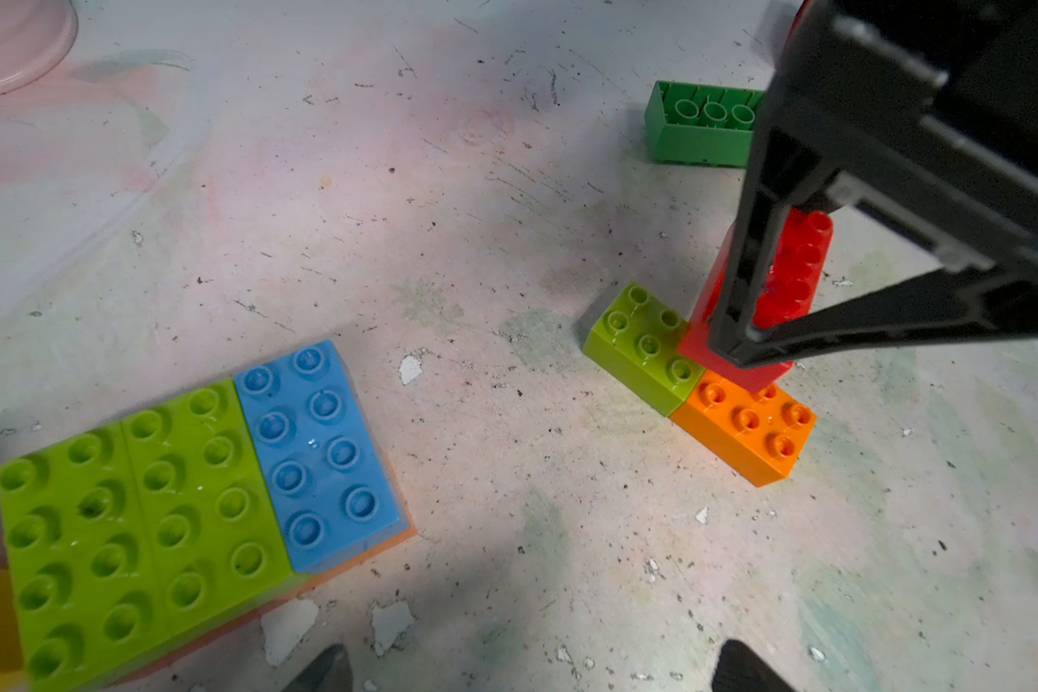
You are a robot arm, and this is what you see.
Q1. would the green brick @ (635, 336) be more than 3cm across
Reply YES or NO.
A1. YES

